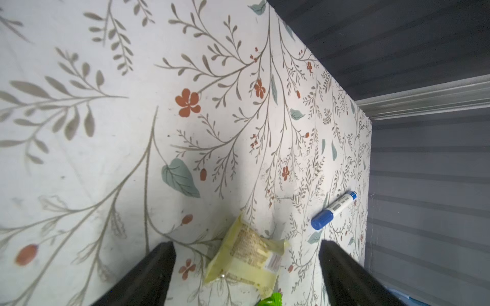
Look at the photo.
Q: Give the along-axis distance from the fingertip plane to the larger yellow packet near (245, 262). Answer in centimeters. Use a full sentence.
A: Counting only the direction the gripper points, the larger yellow packet near (245, 262) is ahead of the jaw tips by 1.9 centimeters.
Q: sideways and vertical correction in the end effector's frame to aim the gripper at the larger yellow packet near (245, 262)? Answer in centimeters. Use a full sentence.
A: The in-plane displacement from the gripper axis to the larger yellow packet near (245, 262) amounts to 0.1 centimeters right and 4.1 centimeters down.
